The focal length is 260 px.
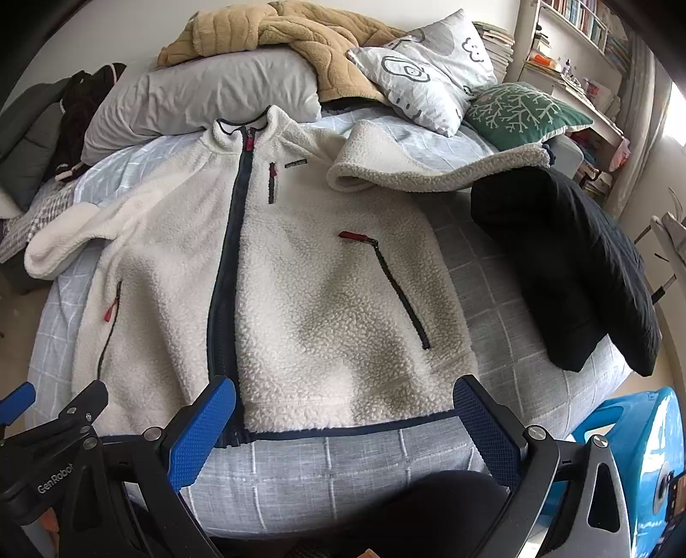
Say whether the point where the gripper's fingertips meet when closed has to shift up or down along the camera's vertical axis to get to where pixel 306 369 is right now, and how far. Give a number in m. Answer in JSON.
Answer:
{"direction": "down", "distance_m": 0.026}

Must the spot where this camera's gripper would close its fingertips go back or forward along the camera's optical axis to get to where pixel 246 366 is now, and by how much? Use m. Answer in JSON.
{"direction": "forward", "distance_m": 0.080}

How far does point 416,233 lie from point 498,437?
0.30 metres

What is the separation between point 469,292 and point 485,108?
2.355 ft

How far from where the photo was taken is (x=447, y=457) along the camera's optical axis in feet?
0.68

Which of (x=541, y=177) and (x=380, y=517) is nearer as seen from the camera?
(x=380, y=517)

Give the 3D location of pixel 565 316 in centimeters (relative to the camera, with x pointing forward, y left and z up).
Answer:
(20.8, -23.7, -1.5)

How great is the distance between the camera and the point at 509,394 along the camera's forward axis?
22.8 centimetres

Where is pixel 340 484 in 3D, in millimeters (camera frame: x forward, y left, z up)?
(194, 2, -161)

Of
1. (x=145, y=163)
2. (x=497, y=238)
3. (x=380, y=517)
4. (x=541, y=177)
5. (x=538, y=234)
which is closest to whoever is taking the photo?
(x=380, y=517)

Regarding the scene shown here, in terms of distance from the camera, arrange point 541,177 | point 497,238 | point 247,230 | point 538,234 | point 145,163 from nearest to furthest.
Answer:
point 541,177 < point 538,234 < point 497,238 < point 247,230 < point 145,163

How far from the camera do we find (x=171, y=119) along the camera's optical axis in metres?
0.47

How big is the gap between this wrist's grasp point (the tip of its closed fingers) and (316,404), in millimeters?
100

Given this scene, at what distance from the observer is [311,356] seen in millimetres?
256

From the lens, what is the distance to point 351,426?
0.706 feet

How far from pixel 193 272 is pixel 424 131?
616 mm

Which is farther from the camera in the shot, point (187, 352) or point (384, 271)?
point (384, 271)

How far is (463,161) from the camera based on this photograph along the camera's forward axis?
463 millimetres

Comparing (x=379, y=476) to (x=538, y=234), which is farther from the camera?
(x=538, y=234)

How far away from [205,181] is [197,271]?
25.0 centimetres

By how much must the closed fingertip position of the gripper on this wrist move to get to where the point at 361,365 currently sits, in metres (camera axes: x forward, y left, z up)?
(0.127, -0.017, -0.026)

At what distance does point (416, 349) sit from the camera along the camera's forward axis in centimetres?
25.6

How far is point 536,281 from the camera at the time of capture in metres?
0.24

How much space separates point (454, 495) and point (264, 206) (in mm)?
427

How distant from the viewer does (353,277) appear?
12.07 inches

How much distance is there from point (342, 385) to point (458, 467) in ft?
0.47

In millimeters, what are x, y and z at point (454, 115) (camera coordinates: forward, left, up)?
(549, -307, 515)
